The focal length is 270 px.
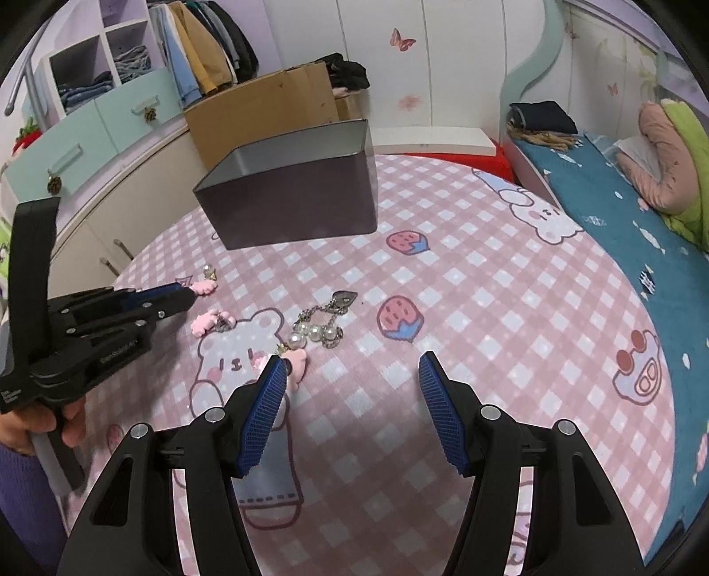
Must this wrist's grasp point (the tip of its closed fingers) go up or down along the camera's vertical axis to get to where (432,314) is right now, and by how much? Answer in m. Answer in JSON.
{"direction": "up", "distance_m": 0.025}

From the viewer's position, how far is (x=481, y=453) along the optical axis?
0.201 ft

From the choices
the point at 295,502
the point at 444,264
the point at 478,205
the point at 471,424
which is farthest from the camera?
the point at 478,205

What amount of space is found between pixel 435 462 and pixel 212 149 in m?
1.04

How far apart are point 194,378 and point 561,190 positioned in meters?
1.05

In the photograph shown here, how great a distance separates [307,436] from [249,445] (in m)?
0.06

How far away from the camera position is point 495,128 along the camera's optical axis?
1127mm

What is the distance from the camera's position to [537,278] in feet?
0.51

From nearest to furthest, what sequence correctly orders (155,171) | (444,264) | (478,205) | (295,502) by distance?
1. (295,502)
2. (444,264)
3. (478,205)
4. (155,171)

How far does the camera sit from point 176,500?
10.2cm

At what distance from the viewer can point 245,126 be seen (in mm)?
699

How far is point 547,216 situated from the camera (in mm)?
191

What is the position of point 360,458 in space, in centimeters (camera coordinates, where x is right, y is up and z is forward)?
(0.5, -7.7, 11.3)

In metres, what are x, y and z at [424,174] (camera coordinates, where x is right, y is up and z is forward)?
(0.078, 0.125, 0.258)

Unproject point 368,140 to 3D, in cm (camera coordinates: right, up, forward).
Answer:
(1.4, 12.3, 19.4)

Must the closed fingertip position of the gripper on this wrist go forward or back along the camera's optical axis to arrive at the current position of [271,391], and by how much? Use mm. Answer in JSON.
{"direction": "back", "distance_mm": 31}

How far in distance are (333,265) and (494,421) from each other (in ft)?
0.50

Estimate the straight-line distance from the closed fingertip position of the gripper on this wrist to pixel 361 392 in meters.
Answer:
0.01

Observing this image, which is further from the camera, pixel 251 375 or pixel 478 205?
pixel 478 205

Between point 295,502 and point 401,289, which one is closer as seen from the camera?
point 295,502

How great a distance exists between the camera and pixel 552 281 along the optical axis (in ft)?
0.49

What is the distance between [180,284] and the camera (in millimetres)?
202

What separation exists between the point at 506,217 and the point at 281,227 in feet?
0.62

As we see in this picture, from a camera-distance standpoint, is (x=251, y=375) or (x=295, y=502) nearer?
(x=295, y=502)

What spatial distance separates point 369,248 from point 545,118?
50.96 inches

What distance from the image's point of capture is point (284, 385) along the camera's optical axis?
116mm

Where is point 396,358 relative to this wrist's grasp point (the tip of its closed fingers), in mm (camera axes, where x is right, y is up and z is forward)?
(24, 3, 14)
